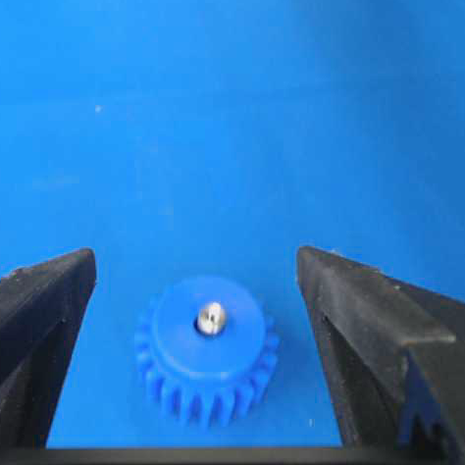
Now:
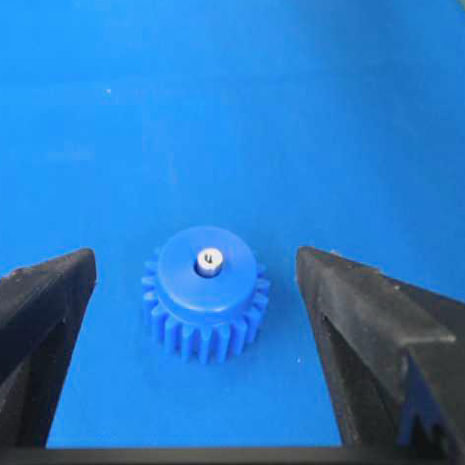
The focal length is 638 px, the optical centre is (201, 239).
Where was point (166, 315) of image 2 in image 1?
[162, 378]
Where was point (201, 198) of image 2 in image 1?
[199, 233]
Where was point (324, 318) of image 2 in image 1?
on the gripper
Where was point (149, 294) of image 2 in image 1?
[143, 354]
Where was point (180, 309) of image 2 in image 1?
[178, 373]
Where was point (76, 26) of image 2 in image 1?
[59, 37]
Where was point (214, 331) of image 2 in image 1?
[216, 397]
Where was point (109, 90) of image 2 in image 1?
[97, 109]
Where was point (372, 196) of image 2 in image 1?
[386, 227]
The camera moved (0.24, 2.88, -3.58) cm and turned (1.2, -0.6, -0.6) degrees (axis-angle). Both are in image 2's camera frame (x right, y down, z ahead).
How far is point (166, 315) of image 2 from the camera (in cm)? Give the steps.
Same point in image 1: (162, 378)
Lens distortion: small
Corrected for the turn = (162, 378) rotated by (-1.2, 0.6, 0.6) degrees = (167, 392)
Shift in y = 392 − 315 = 77 px
Pixels from centre = 392 − 239 = 153 px
Depth = (focal length × move down − pixels from centre × move ahead) ÷ shift = (638 × 2.88 − 153 × (-3.58)) ÷ 77 = (1837.44 − (-547.74)) ÷ 77 = 2385.18 ÷ 77 = 31.0 cm
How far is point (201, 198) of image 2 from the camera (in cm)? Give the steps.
Same point in image 1: (199, 233)
Lens distortion: small
Corrected for the turn = (199, 233) rotated by (-1.2, 0.6, 0.6) degrees = (206, 246)
Shift in y = 246 − 198 = 48 px
Pixels from centre = 246 − 239 = 7 px
Depth = (focal length × move down − pixels from centre × move ahead) ÷ shift = (638 × 2.88 − 7 × (-3.58)) ÷ 48 = (1837.44 − (-25.06)) ÷ 48 = 1862.5 ÷ 48 = 38.8 cm
